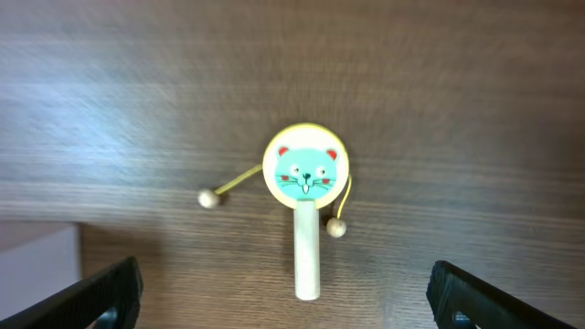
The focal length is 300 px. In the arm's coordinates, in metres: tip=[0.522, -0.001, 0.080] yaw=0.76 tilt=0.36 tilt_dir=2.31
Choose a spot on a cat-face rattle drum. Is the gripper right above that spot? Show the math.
Cat-face rattle drum: at (305, 164)
Spot straight below the gripper: (289, 212)
Gap right in the picture: about 0.008 m
Gap up in the picture: about 0.029 m
Picture right, in the arm's axes = (cos(yaw), sin(yaw)) = (cos(0.76), sin(0.76)) = (0.725, 0.689)
Picture up, in the arm's axes = (-sin(yaw), cos(yaw)) = (-0.689, 0.725)
Move = gap right * picture right + gap up * picture up = 0.008 * (0.725, 0.689) + 0.029 * (-0.689, 0.725) = (-0.014, 0.027) m
Target = tip + move = (0.522, -0.001) + (-0.014, 0.027) = (0.508, 0.026) m
Distance to move = sqrt((-0.014)^2 + 0.027^2) = 0.030 m
Lined up (within 0.02 m)? 0.030 >= 0.02, so no
